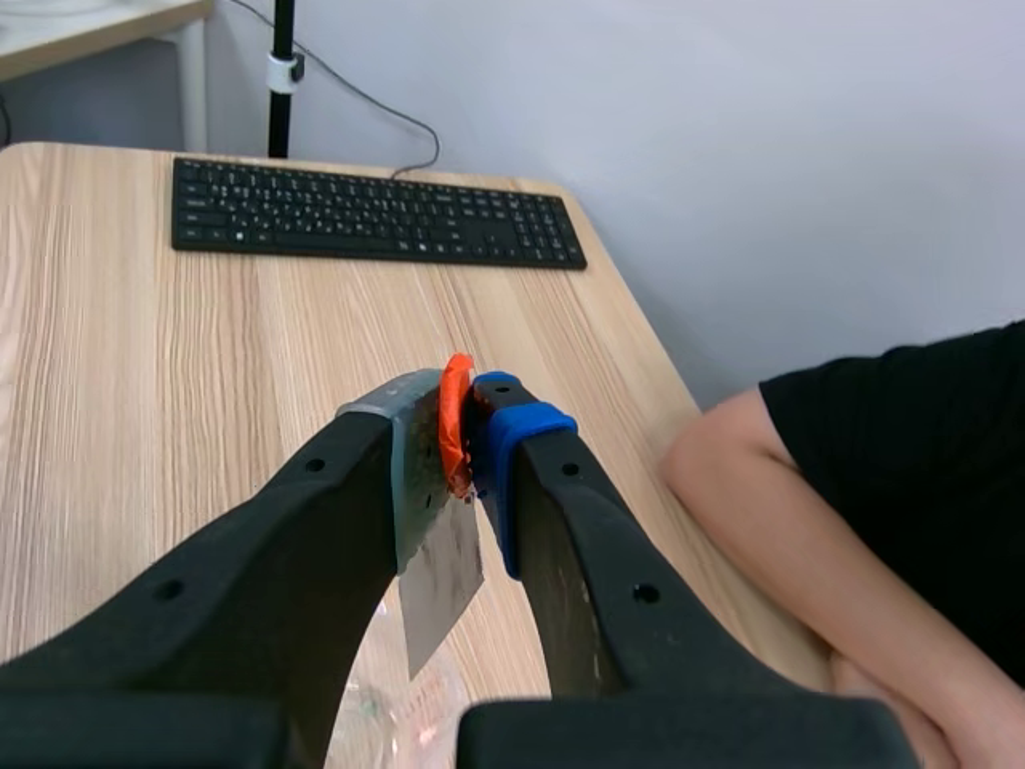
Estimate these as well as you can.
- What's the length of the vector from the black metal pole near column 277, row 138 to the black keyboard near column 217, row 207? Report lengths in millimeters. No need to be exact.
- roughly 176mm
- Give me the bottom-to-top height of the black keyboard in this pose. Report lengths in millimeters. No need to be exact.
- It stands 20mm high.
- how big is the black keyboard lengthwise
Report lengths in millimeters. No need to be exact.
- It's 406mm long.
